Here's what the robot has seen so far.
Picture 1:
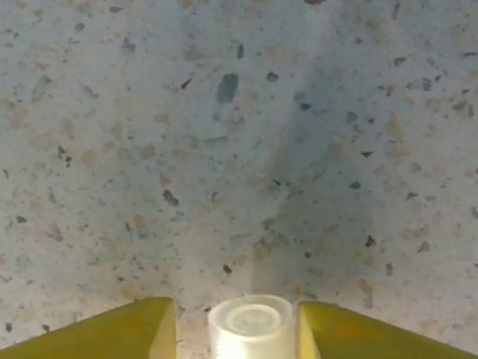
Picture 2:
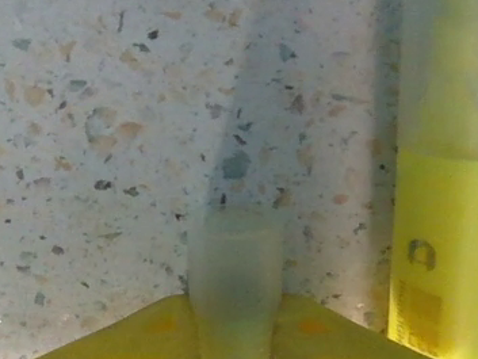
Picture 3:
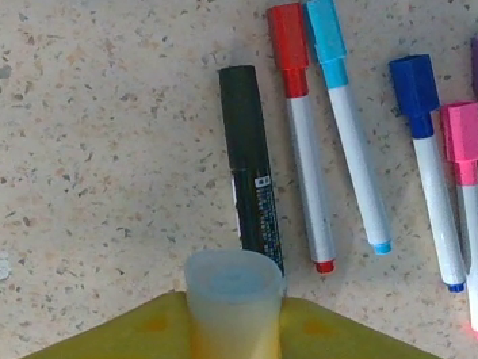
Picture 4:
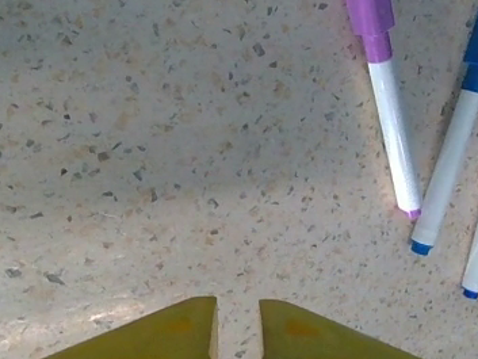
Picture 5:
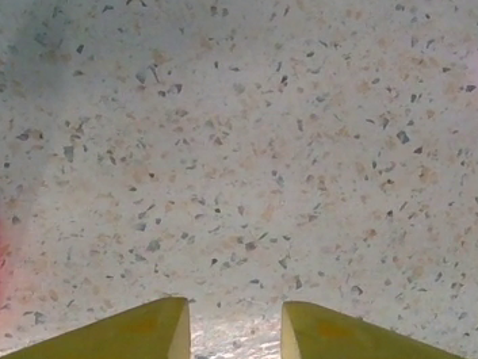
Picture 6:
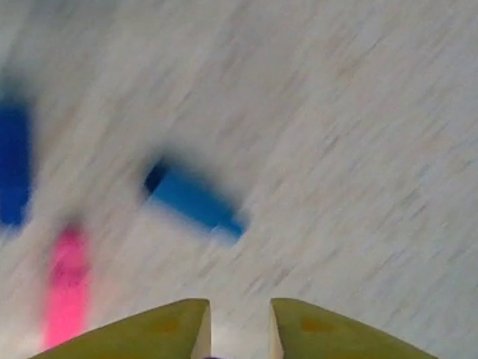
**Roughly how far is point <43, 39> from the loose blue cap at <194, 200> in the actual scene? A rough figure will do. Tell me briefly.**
They're about 62 mm apart.

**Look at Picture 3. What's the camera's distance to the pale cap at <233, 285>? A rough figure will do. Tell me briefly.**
It's about 86 mm away.

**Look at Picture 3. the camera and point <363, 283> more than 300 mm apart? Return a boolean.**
false

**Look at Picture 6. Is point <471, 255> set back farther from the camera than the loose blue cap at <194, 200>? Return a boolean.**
true

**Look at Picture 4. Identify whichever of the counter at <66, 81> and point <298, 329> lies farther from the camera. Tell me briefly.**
The counter at <66, 81>, it's more distant.

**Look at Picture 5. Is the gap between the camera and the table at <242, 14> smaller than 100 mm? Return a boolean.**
false

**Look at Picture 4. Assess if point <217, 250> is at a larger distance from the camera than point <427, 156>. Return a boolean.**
false

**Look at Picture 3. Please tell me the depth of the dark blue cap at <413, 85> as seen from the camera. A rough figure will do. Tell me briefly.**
It's roughly 208 mm from the lens.

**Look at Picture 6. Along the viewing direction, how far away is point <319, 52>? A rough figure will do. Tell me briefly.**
That's 172 mm.

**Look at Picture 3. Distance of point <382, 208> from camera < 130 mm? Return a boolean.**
false

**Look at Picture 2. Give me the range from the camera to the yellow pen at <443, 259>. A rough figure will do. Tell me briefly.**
Maybe 81 mm.

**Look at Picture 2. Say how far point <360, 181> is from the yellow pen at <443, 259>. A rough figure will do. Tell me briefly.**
It's about 18 mm.

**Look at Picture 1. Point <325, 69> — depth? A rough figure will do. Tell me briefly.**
92 mm, roughly.

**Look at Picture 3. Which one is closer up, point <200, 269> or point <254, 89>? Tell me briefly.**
Point <200, 269> is nearer.

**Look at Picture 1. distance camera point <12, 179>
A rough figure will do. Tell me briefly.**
The depth is 95 mm.

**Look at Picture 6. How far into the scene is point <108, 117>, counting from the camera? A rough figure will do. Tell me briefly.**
It's 152 mm away.

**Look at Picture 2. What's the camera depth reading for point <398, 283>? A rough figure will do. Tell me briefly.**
About 88 mm from the camera.

